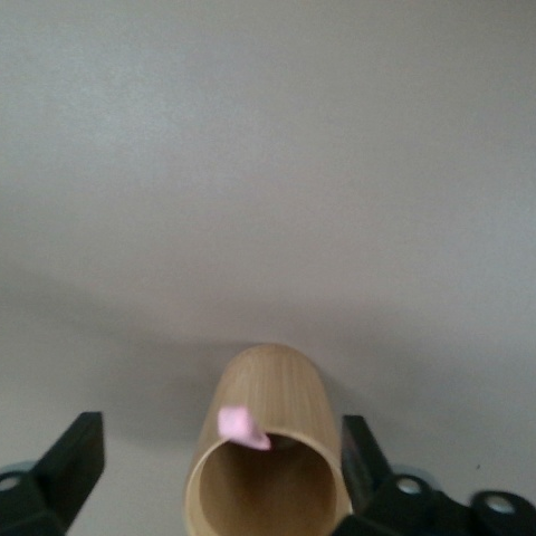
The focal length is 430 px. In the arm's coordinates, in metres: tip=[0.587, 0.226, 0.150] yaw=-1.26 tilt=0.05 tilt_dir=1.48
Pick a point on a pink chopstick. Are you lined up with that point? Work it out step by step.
Pink chopstick: pixel (245, 426)
Spot straight below the gripper: (247, 330)
Offset right in the picture: about 0.005 m
Offset up in the picture: about -0.014 m
Picture right, in the arm's axes = (cos(yaw), sin(yaw)) = (cos(-1.26), sin(-1.26)) = (0.306, -0.952)
Picture up, in the arm's axes = (-sin(yaw), cos(yaw)) = (0.952, 0.306)
Move = offset right * picture right + offset up * picture up = 0.005 * (0.306, -0.952) + (-0.014) * (0.952, 0.306) = (-0.012, -0.009) m
Target = tip + move = (0.587, 0.226) + (-0.012, -0.009) = (0.575, 0.217) m
Distance to move = sqrt((-0.012)^2 + (-0.009)^2) = 0.015 m
Lined up (within 0.02 m)? 0.015 < 0.02, so yes
